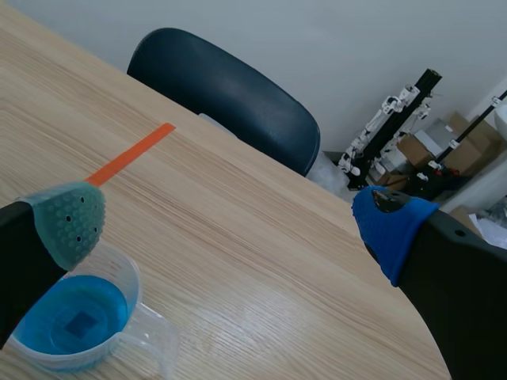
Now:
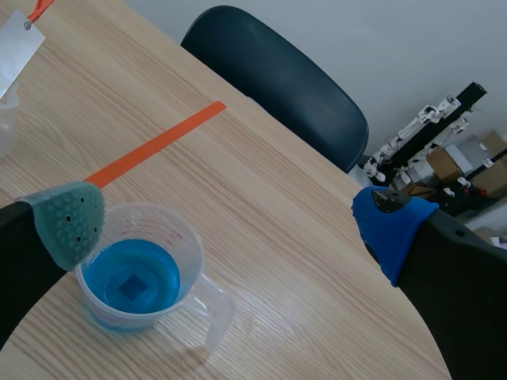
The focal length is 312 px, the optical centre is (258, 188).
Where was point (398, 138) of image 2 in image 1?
[367, 131]
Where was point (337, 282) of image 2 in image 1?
[299, 286]
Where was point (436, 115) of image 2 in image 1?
[399, 104]
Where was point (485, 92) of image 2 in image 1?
[440, 77]
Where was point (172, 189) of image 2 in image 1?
[121, 218]
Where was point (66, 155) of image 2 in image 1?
[5, 199]
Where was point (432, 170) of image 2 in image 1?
[405, 157]
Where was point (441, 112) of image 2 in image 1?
[403, 100]
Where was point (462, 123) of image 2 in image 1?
[424, 109]
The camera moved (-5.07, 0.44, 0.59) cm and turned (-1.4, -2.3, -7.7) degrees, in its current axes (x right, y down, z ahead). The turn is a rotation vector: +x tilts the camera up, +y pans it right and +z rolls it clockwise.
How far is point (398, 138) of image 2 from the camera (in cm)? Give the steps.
Match in image 1: (367, 131)
Lens distortion: small
Corrected for the turn = (367, 131) rotated by (1.4, 2.3, 7.7) degrees = (389, 138)
Parallax in x = 389 - 398 = -9 px, too small to triangulate
Depth ≈ 167.5 cm
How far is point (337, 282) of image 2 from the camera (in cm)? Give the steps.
Match in image 1: (299, 286)
Lens distortion: small
Corrected for the turn = (299, 286) rotated by (1.4, 2.3, 7.7) degrees = (298, 284)
Parallax in x = 298 - 337 = -39 px
Pixels from centre = 298 - 258 = 40 px
Depth = (focal length * move right - pixels from centre * move ahead) / parallax = (312 * (-5.07) - 40 * 0.59) / (-39) = (-1581.84 - 23.6) / (-39) = -1605.44 / (-39) = 41.2 cm
